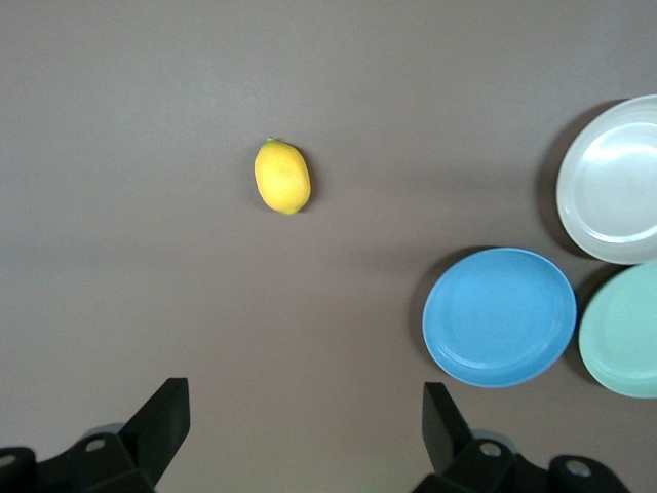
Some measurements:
Prompt: Planning a pinch grasp on the lemon: how wide is it, in meters?
Response: To grasp the lemon, the gripper must open about 0.060m.

Prompt: From end to end, how long is the lemon, in meters?
Response: A ruler laid along the lemon would read about 0.089m.

Prompt: What's the depth of the lemon in this frame, in meters?
Response: The distance from the camera to the lemon comes out to 0.450m.

